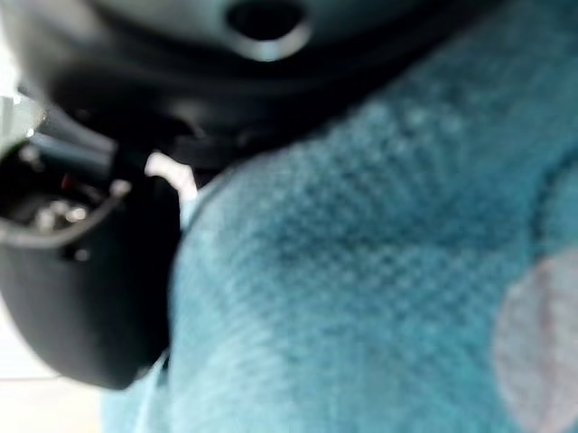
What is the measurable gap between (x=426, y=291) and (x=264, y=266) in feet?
0.12

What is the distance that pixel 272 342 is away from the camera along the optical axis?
0.06 m

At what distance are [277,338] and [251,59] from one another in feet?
0.20

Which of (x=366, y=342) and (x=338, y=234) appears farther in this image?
(x=338, y=234)

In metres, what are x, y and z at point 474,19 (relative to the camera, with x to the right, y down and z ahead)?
(0.031, -0.035, 0.045)

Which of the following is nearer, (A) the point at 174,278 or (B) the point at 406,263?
(B) the point at 406,263

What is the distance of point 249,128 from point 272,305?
43 mm

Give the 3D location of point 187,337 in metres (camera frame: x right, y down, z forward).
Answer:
(-0.031, 0.034, 0.082)

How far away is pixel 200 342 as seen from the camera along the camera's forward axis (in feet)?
0.26

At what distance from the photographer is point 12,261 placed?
0.06 metres

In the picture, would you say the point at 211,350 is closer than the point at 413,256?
No

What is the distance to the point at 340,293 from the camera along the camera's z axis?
0.199ft

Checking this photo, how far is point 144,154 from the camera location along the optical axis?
0.227 ft

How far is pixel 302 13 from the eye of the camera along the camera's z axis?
1.77 inches

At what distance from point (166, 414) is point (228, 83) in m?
0.11

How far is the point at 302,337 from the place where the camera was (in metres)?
0.06

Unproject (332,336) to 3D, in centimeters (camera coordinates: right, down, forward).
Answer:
(0.9, 2.3, 5.7)

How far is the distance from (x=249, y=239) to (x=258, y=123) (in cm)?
2.9

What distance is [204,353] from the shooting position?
0.251 feet

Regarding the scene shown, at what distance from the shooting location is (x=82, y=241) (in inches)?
2.45
